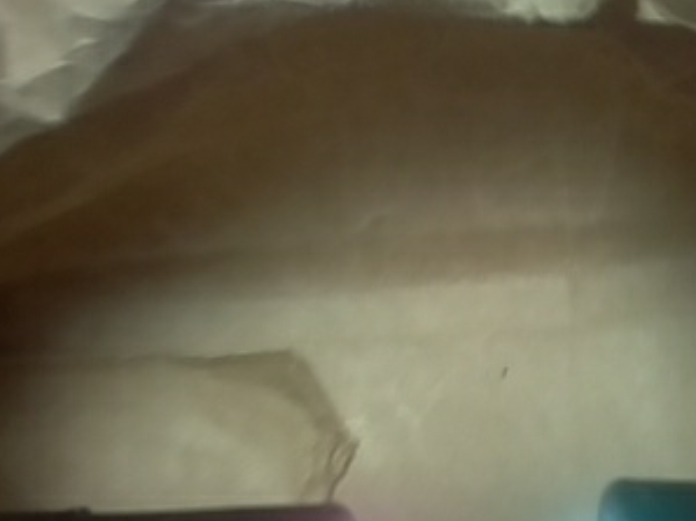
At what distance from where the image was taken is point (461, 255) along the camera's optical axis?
0.16 meters

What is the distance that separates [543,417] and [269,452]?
0.183 feet

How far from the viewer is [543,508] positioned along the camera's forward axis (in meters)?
0.15

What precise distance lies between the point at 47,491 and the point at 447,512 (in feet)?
0.26

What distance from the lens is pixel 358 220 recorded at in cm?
16.4

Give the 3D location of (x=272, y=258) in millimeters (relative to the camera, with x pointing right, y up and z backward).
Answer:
(-16, 1, -164)

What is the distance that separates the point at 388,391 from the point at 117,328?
5.7 centimetres

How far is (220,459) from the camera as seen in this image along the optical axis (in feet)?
0.52

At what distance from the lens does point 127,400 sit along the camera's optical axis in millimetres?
161

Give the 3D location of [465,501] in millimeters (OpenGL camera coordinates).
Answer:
(23, -48, -152)

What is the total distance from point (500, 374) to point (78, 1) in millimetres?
110

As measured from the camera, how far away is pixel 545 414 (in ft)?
0.51

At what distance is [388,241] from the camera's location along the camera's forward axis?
0.535 feet

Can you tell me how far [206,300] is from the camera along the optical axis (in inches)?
6.41

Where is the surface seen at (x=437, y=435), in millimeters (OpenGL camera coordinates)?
(18, -36, -155)

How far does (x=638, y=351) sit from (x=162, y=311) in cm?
9.9

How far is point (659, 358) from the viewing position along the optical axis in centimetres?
15.4

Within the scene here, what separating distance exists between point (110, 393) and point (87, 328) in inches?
0.56
